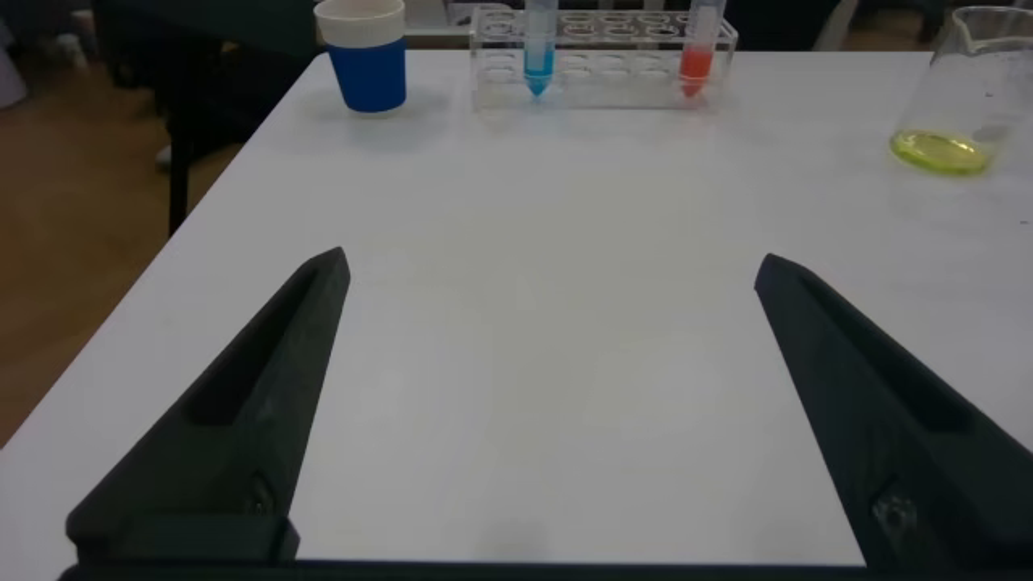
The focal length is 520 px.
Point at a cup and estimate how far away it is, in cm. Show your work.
Location: (375, 54)
Opposite edges: (332, 56), (405, 55)
Apparent span = √((405 − 332)² + (56 − 55)²) = 73 px
Physical span ≈ 6.3 cm
Depth = focal length × physical span / apparent span = 520 × 6.3 / 73 = 44.9 cm
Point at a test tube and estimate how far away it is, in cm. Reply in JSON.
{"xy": [539, 31], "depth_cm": 45.7}
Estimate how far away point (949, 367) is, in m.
0.281
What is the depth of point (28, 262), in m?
1.469
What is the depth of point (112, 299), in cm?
135.4
